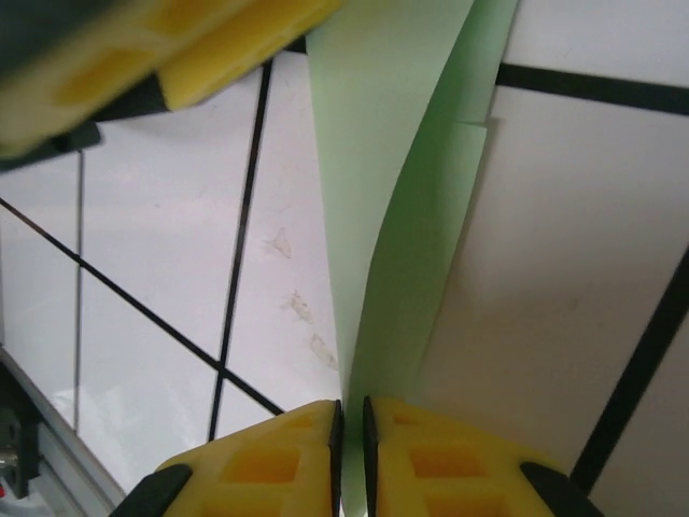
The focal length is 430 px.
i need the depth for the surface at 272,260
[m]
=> Around 0.119 m.
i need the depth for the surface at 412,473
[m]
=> Around 0.061 m.
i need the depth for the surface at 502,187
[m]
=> Around 0.081 m.
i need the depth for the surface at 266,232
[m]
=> Around 0.119 m.
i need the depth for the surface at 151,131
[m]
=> Around 0.144 m.
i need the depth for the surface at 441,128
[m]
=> Around 0.083 m.
